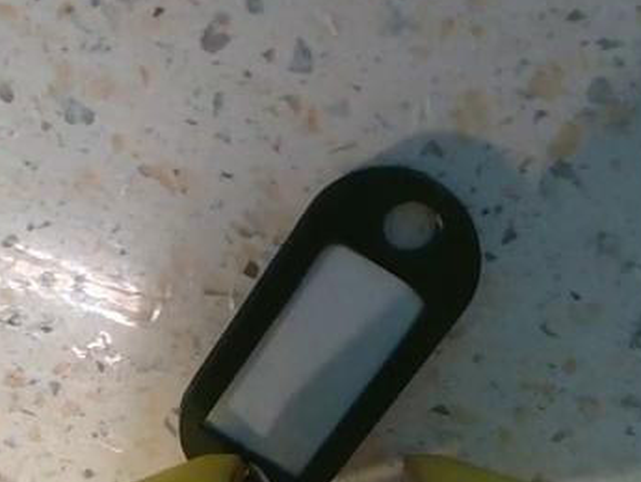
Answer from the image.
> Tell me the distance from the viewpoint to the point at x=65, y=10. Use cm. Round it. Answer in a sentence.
The estimated depth of the point at x=65, y=10 from the camera is 8 centimeters.
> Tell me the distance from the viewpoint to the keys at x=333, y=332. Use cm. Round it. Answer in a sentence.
The estimated depth of the keys at x=333, y=332 from the camera is 9 centimeters.
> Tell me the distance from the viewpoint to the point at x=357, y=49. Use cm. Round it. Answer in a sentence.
The estimated depth of the point at x=357, y=49 from the camera is 8 centimeters.
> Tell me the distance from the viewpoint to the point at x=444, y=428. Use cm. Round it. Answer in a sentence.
The estimated depth of the point at x=444, y=428 from the camera is 9 centimeters.
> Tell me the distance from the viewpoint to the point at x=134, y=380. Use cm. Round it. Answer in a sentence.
The estimated depth of the point at x=134, y=380 from the camera is 9 centimeters.
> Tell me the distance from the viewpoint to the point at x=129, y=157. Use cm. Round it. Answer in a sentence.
The estimated depth of the point at x=129, y=157 from the camera is 8 centimeters.
